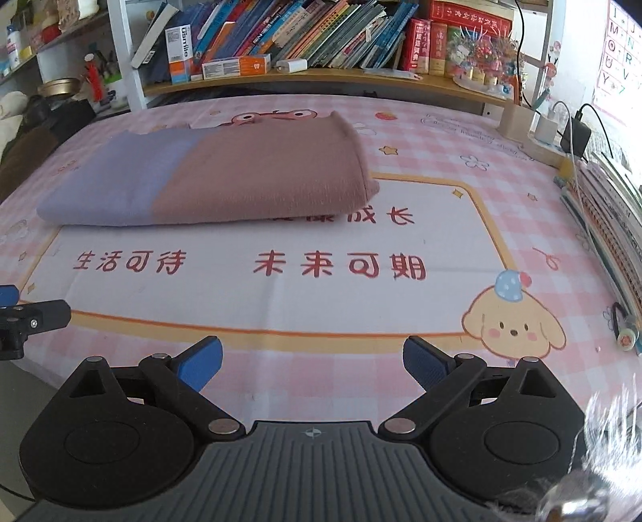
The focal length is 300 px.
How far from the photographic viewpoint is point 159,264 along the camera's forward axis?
23.2 centimetres

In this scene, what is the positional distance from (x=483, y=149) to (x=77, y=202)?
1.860ft

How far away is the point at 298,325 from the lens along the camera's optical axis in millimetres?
194

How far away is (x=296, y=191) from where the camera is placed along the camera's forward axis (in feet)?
0.803

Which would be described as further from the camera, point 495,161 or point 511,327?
point 495,161

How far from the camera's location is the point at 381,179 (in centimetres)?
30.9

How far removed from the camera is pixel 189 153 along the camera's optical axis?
1.046 ft

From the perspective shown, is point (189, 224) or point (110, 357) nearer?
point (110, 357)

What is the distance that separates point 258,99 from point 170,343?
1.654 feet

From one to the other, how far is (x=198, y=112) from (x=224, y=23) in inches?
9.44

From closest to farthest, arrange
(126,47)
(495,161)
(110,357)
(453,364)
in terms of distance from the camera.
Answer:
1. (453,364)
2. (110,357)
3. (495,161)
4. (126,47)

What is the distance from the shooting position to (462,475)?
38mm

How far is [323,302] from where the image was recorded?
20.7cm

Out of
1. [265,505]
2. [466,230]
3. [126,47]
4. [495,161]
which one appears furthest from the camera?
[126,47]

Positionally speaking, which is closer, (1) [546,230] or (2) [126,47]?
(1) [546,230]

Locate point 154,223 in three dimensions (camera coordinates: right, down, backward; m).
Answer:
(-0.150, -0.042, -0.258)

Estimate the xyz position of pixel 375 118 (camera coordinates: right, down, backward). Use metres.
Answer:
(0.106, -0.242, -0.436)

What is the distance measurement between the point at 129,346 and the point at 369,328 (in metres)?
0.170

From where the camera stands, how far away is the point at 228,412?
15.6cm

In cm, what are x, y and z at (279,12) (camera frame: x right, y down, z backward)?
(-6.4, -53.4, -45.4)

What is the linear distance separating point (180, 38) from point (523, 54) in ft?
2.474

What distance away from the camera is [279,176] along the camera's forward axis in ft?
0.855

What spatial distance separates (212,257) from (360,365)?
14.3 cm
